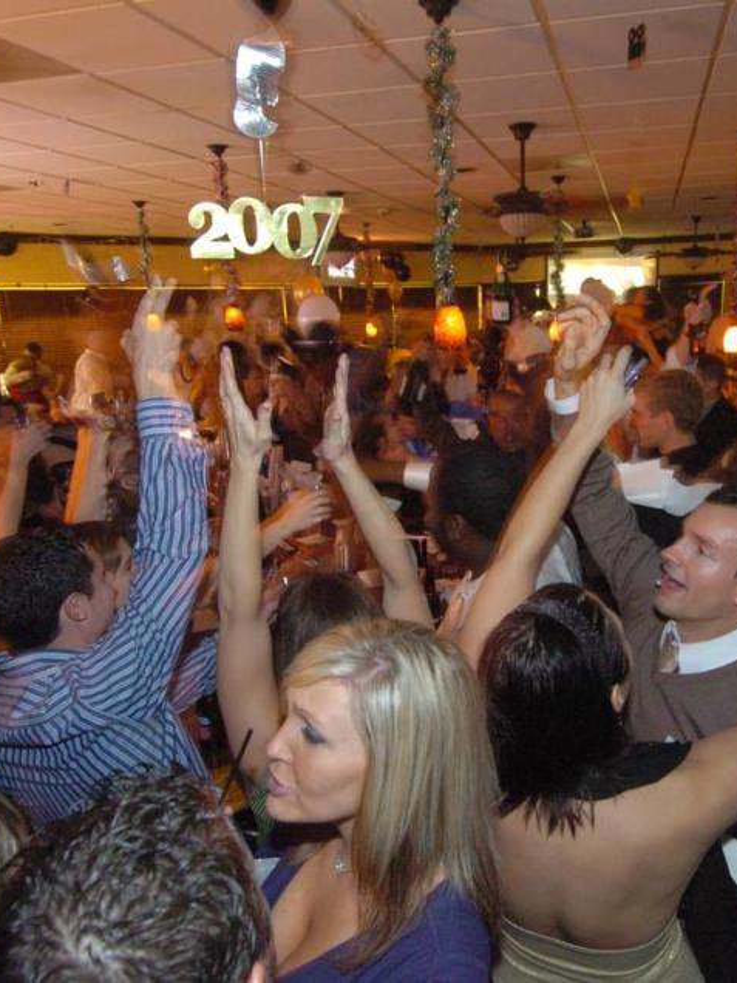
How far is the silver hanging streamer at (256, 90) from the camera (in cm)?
282.0
